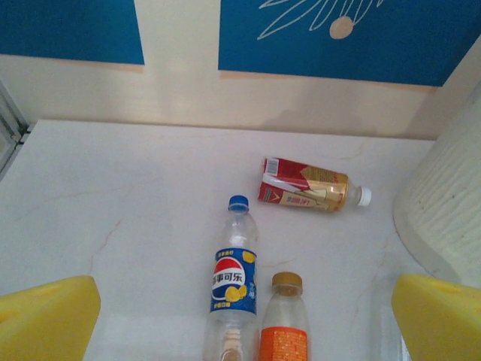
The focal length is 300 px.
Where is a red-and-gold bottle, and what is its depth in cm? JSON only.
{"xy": [304, 186], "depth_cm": 45.3}
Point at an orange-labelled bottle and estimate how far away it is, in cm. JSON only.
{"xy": [283, 331], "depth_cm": 32.6}
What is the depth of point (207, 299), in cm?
39.3
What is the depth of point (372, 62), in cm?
50.4
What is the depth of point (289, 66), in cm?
50.6
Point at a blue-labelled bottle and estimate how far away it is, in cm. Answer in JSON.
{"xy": [235, 278], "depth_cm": 35.5}
